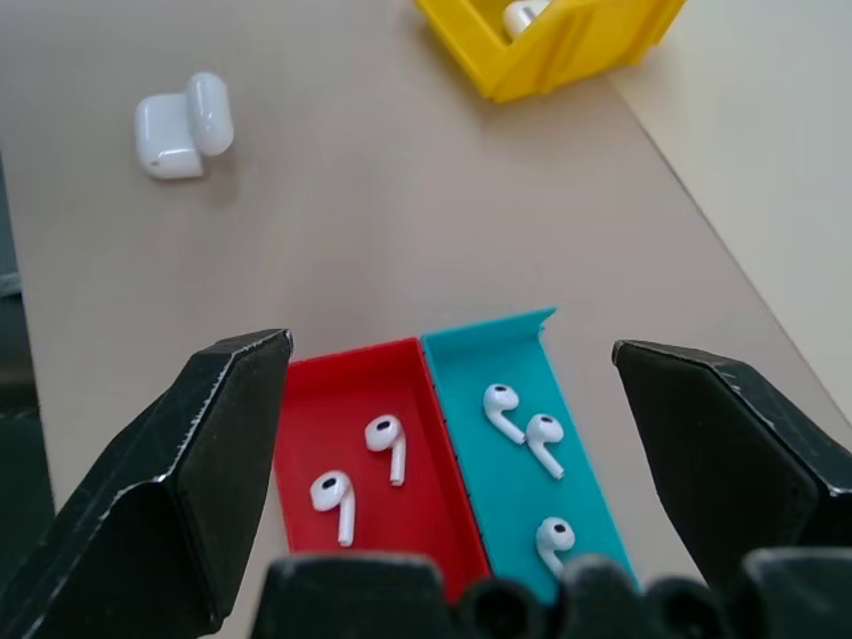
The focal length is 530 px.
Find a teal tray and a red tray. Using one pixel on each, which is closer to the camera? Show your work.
Teal tray: pixel (513, 360), depth ≈ 26.7 cm
Red tray: pixel (314, 401), depth ≈ 24.0 cm
Compare the depths: 24.0 < 26.7
Closer to the camera: red tray
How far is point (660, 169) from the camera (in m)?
0.348
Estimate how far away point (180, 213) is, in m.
0.274
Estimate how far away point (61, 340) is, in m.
0.238
